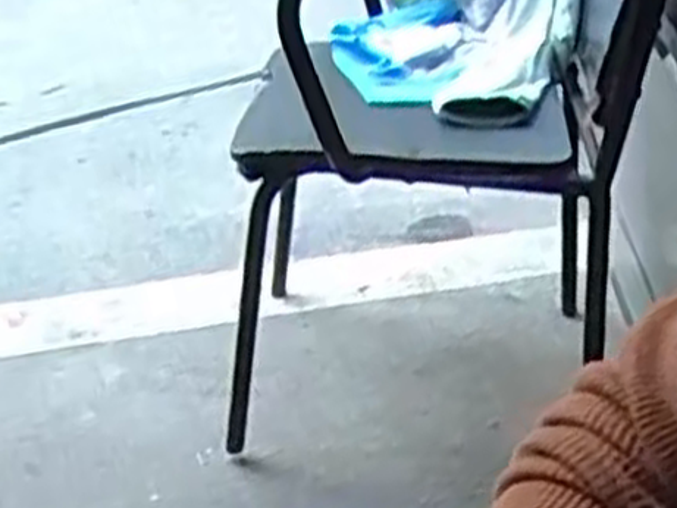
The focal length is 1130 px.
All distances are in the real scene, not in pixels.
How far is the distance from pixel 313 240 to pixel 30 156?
69.3 cm

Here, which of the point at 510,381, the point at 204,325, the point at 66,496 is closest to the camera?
the point at 66,496

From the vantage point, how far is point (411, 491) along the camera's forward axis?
143.1 centimetres

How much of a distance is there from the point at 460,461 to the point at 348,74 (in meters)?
0.515

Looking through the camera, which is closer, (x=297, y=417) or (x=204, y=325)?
(x=297, y=417)

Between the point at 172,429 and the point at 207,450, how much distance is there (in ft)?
0.231

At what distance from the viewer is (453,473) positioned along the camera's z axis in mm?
1434

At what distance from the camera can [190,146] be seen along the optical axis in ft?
7.929

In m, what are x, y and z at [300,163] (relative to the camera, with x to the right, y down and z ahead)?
(-0.043, -0.102, 1.270)

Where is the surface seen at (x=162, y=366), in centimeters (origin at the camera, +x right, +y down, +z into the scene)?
(-26.7, 17.0, 170.3)

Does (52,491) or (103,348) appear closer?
(52,491)

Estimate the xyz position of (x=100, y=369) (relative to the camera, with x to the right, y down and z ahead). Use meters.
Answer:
(-0.352, 0.171, 1.661)

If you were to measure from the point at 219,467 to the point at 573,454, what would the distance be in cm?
110.4

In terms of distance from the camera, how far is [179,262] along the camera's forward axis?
1968 mm

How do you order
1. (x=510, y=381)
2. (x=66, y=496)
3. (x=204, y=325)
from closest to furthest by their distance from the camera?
1. (x=66, y=496)
2. (x=510, y=381)
3. (x=204, y=325)

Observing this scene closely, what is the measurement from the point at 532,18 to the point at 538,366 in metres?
0.493

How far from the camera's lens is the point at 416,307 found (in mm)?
1814

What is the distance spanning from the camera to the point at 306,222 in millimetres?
2044

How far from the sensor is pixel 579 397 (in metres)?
0.420

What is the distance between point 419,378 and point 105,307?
0.530 meters

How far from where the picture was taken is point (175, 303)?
1830mm

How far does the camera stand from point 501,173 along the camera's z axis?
130.6cm

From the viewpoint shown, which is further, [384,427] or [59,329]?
[59,329]
